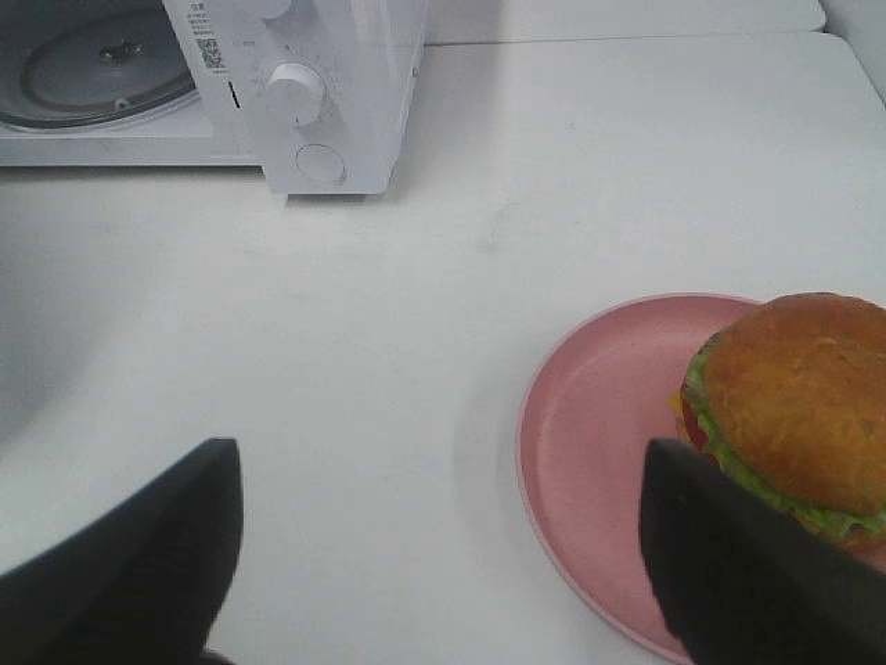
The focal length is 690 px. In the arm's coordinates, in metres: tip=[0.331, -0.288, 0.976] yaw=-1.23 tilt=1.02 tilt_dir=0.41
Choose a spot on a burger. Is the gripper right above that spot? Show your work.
Burger: at (796, 408)
Where the gripper would land: below the picture
Gap right in the picture ≈ 0.128 m
Gap up in the picture ≈ 0.083 m
Picture right, in the arm's axes = (cos(yaw), sin(yaw)) = (cos(-1.23), sin(-1.23)) = (0.334, -0.942)
Picture up, in the arm's axes = (-sin(yaw), cos(yaw)) = (0.942, 0.334)
Move = gap right × picture right + gap up × picture up = 0.128 × (0.334, -0.942) + 0.083 × (0.942, 0.334) = (0.121, -0.093) m
Goal = tip + move = (0.331, -0.288) + (0.121, -0.093) = (0.452, -0.381) m
Distance to move = √(0.121² + (-0.093)²) = 0.153 m
Lined up (within 0.02 m)? 0.153 ≥ 0.02, so no
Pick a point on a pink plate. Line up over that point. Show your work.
Pink plate: at (595, 431)
Where the gripper would land: below the picture
Gap right in the picture ≈ 0.069 m
Gap up in the picture ≈ 0.128 m
Picture right, in the arm's axes = (cos(yaw), sin(yaw)) = (cos(-1.23), sin(-1.23)) = (0.334, -0.942)
Picture up, in the arm's axes = (-sin(yaw), cos(yaw)) = (0.942, 0.334)
Move = gap right × picture right + gap up × picture up = 0.069 × (0.334, -0.942) + 0.128 × (0.942, 0.334) = (0.144, -0.022) m
Goal = tip + move = (0.331, -0.288) + (0.144, -0.022) = (0.475, -0.310) m
Distance to move = √(0.144² + (-0.022)²) = 0.146 m
Lined up before the move (within 0.02 m)? 0.146 ≥ 0.02, so no
